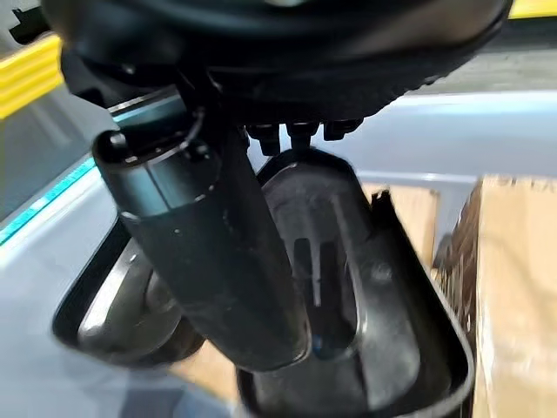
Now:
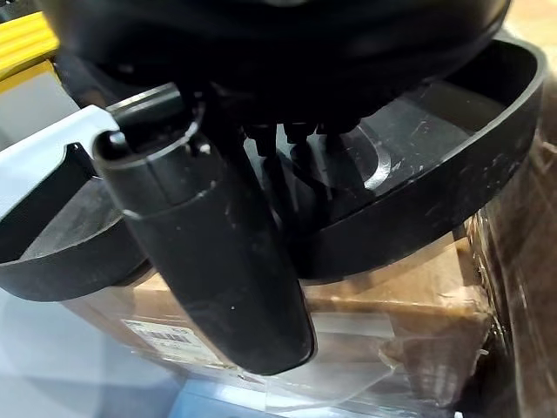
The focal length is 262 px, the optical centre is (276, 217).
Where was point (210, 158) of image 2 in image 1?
on the gripper
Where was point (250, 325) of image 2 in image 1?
on the gripper
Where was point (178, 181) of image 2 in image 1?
on the gripper
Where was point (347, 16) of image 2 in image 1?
on the gripper
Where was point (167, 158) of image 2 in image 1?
on the gripper
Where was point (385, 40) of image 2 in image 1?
on the gripper
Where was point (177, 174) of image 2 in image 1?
on the gripper
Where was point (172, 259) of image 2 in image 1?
on the gripper
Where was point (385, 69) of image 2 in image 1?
on the gripper
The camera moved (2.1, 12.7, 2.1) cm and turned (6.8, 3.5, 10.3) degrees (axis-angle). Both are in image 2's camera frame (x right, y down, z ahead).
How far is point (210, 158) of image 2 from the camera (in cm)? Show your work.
Match in image 1: it moves with the camera, so can't triangulate
Depth by eye ≈ 5.3 cm
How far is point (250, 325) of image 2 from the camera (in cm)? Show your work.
Match in image 1: it moves with the camera, so can't triangulate
Depth by eye ≈ 7.5 cm
